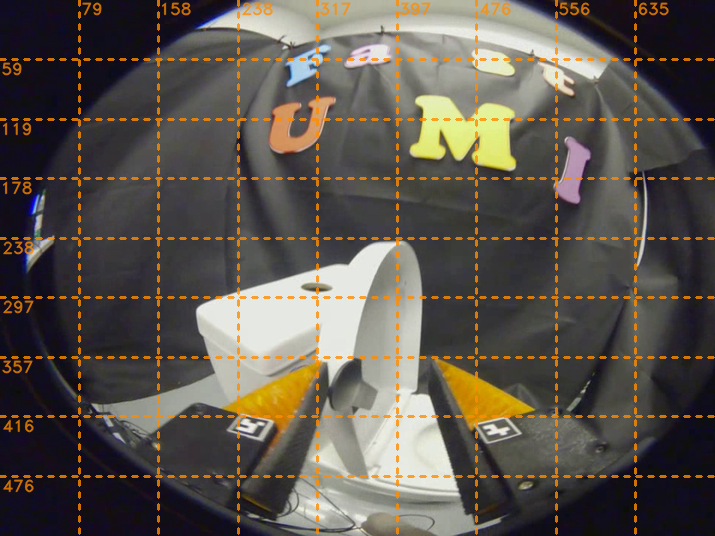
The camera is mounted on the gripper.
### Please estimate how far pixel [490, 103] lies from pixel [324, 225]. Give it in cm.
95.4

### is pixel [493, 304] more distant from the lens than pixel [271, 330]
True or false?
true

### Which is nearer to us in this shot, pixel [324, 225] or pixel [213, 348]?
pixel [213, 348]

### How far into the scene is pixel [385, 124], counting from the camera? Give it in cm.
82.7

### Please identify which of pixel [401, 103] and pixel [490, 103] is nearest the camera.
pixel [490, 103]

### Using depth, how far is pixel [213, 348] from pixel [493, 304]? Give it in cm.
97.6

